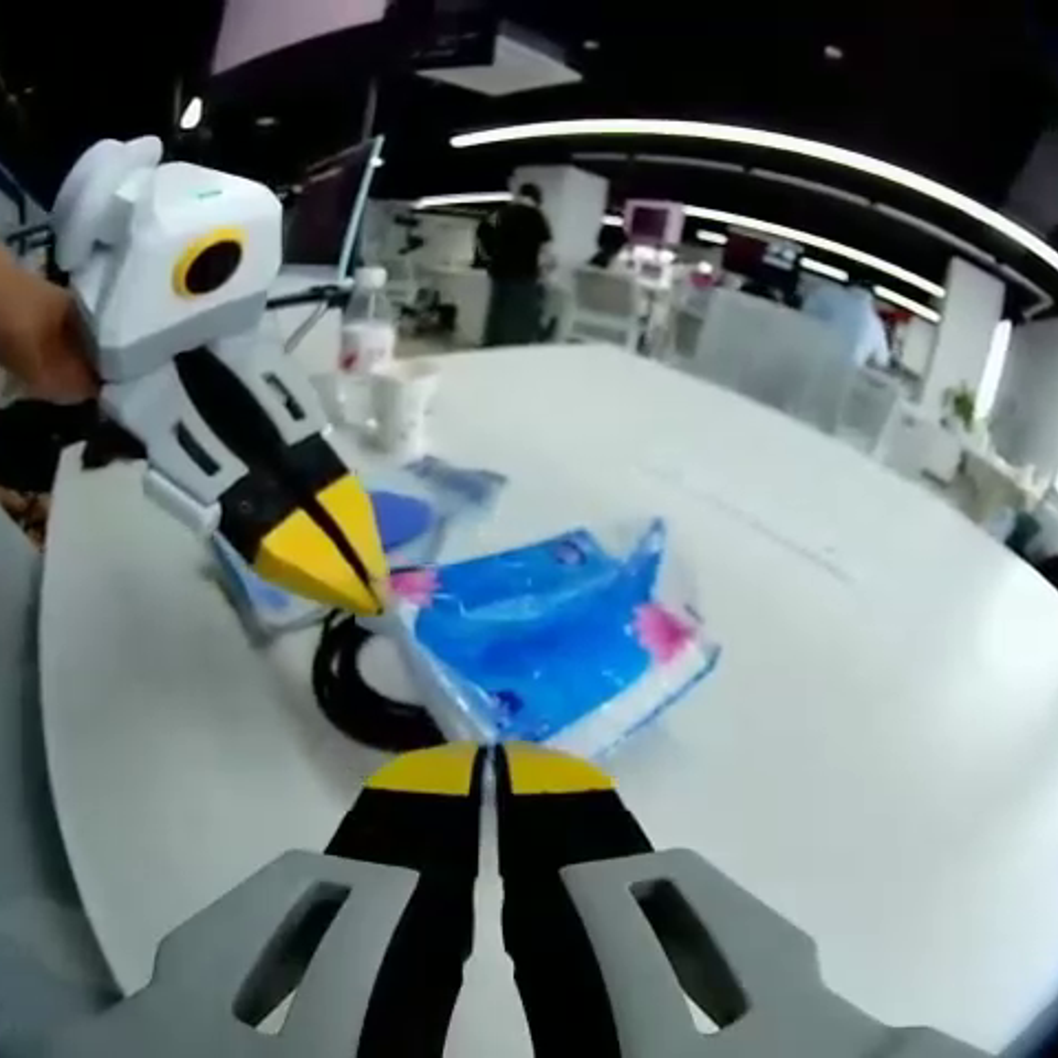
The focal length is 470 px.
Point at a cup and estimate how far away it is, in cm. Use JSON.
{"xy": [404, 384], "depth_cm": 40.8}
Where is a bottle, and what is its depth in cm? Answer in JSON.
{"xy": [369, 320], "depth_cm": 44.8}
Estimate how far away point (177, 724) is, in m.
0.188
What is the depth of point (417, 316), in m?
4.553
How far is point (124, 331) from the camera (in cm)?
10.4
